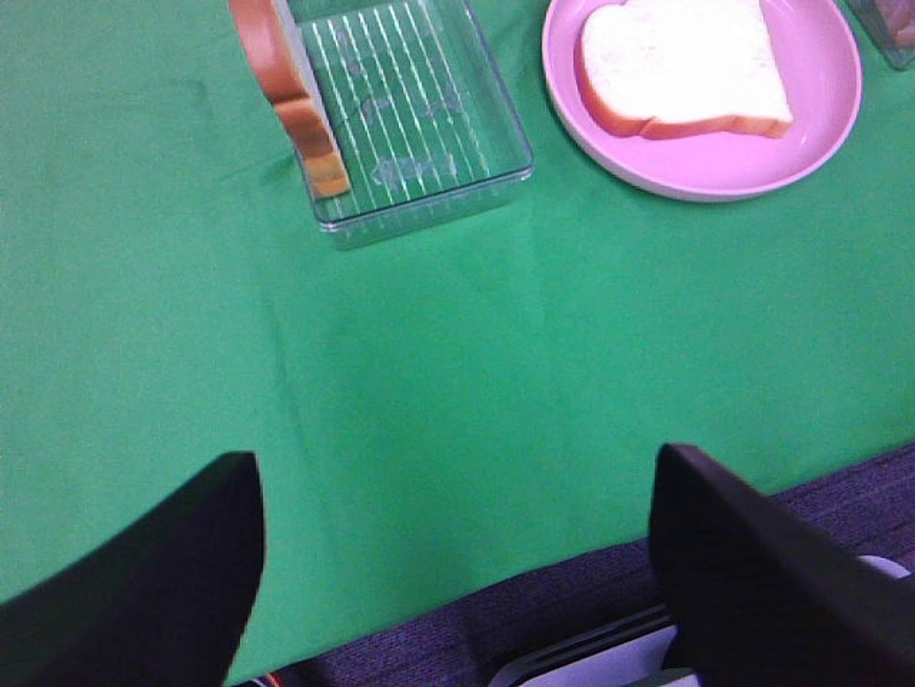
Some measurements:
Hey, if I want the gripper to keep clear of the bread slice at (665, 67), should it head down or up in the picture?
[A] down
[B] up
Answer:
[A]
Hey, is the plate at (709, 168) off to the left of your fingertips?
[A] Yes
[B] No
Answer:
[B]
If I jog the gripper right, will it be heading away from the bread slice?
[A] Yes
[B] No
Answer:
[B]
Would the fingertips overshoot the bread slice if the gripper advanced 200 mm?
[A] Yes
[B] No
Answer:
[B]
